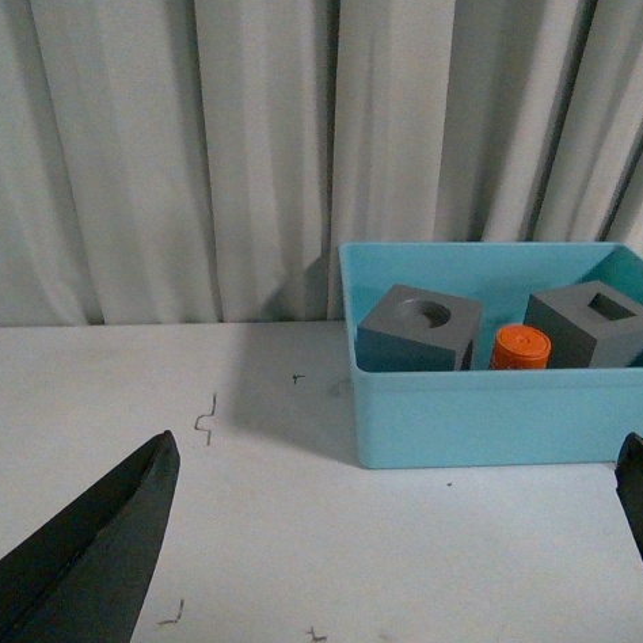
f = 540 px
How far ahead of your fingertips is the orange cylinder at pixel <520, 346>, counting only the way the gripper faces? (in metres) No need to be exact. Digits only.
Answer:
0.30
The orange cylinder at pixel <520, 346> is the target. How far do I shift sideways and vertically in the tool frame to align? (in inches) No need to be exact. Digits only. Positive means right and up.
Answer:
[+6, -7]
